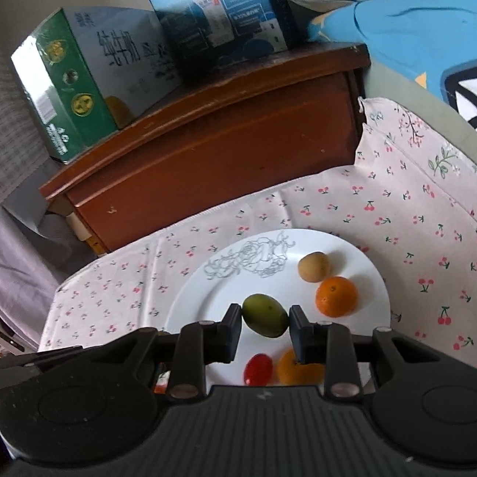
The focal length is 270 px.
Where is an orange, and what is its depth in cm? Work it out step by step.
Pixel: (335, 300)
Opposite edges: (315, 297), (357, 297)
Span in pixels = 357 − 315 = 42 px
Actual span ≈ 3.3 cm
Depth = focal length × actual span / span in pixels = 270 × 3.3 / 42 = 21.2 cm
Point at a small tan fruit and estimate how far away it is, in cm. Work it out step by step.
Pixel: (315, 265)
Opposite edges: (299, 274), (329, 261)
Span in pixels = √((329 − 299)² + (274 − 261)²) = 33 px
Actual span ≈ 2.9 cm
Depth = focal length × actual span / span in pixels = 270 × 2.9 / 33 = 23.7 cm
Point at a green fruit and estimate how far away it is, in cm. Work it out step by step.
Pixel: (264, 315)
Opposite edges: (254, 331), (275, 300)
Span in pixels = √((275 − 254)² + (331 − 300)²) = 37 px
Actual span ≈ 1.9 cm
Depth = focal length × actual span / span in pixels = 270 × 1.9 / 37 = 13.9 cm
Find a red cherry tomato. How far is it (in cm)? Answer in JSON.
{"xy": [258, 371], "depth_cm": 18.5}
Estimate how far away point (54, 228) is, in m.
0.476
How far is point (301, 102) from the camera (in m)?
0.299
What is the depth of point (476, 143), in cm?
14.1
